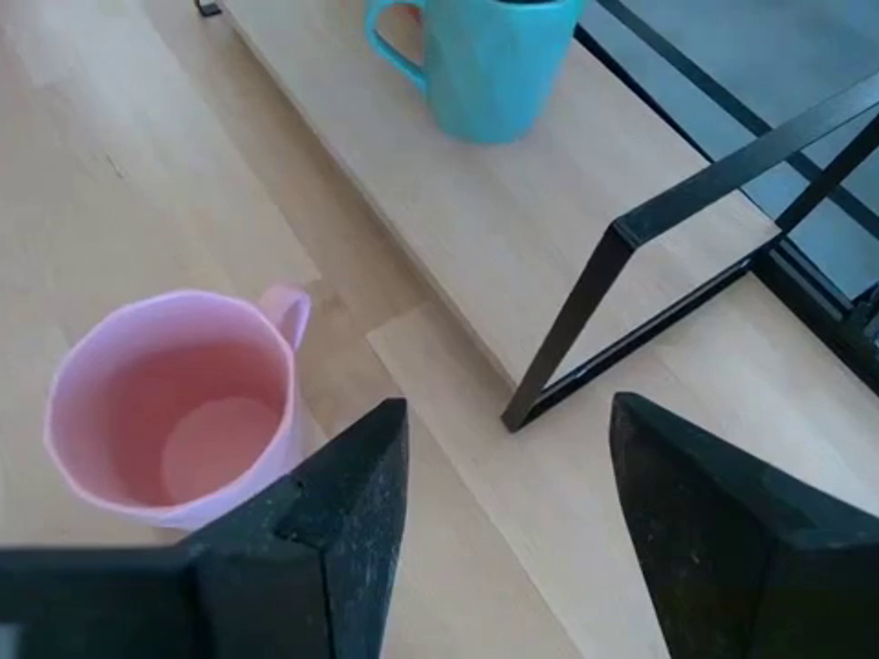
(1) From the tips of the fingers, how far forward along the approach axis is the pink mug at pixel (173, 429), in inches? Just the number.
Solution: 6.7
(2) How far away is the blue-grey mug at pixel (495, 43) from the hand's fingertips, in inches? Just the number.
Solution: 10.0
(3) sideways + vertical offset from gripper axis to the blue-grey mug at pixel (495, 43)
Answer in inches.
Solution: 0.4 right; 3.4 up
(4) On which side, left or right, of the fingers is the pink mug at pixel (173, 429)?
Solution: left
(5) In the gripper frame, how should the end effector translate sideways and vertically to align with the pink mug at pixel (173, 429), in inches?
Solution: 6.1 left; 3.8 down
